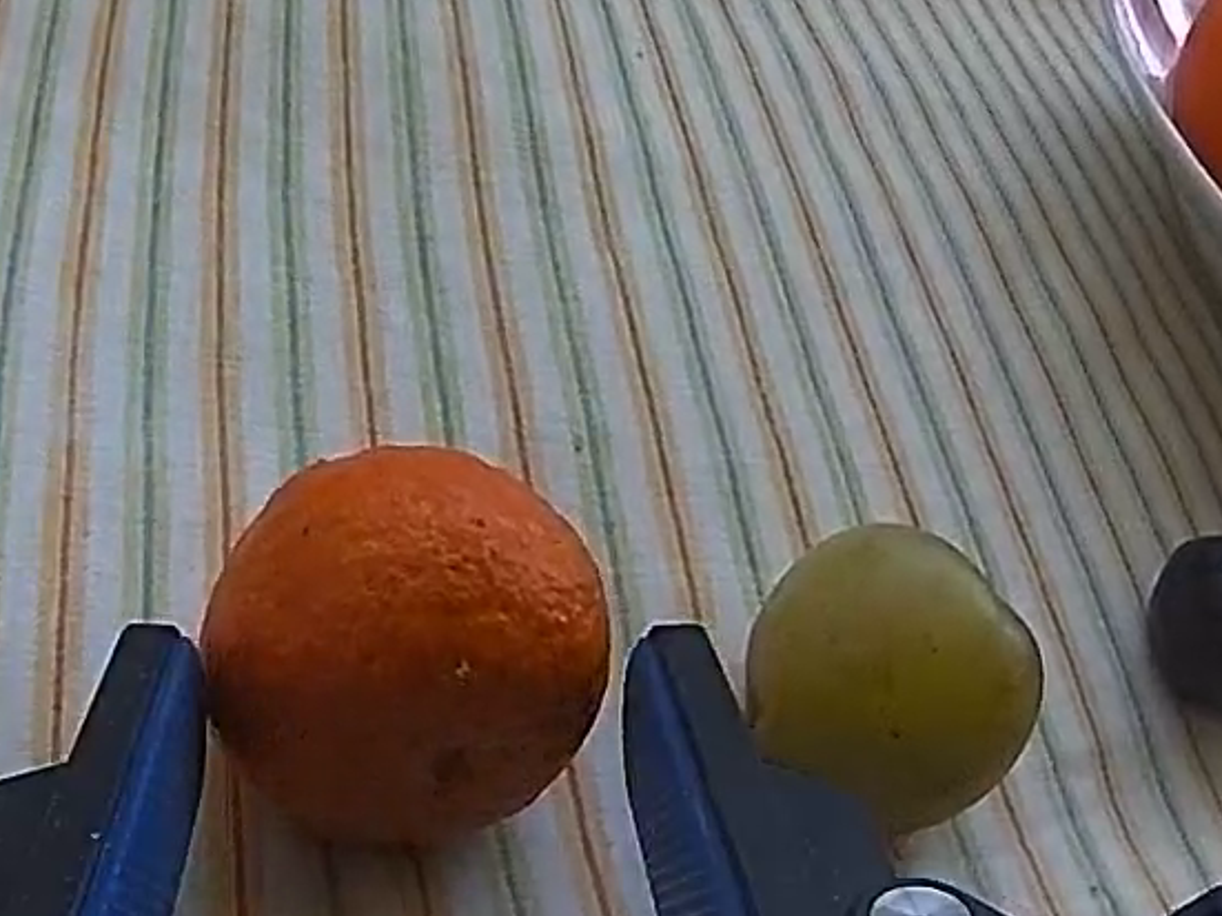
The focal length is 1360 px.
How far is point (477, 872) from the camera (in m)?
0.130
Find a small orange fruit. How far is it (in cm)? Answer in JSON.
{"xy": [411, 635], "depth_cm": 11.3}
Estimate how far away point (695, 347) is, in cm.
19.0
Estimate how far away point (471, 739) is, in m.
0.115
